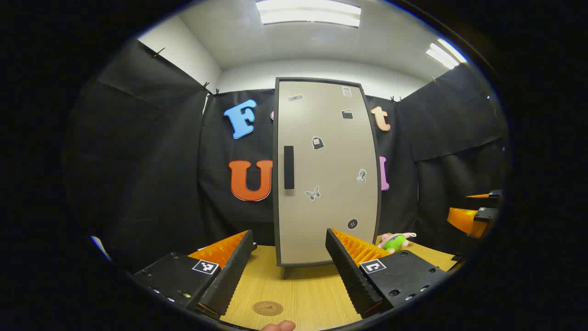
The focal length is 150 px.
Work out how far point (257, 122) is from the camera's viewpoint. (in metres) 1.039 m
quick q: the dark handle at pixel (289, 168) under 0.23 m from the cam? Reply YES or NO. NO
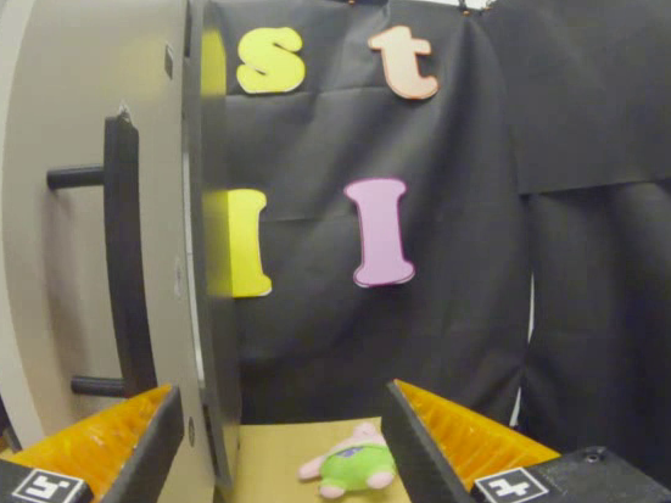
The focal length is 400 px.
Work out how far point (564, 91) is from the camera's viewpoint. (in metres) 0.756 m
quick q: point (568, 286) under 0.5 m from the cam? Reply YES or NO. NO
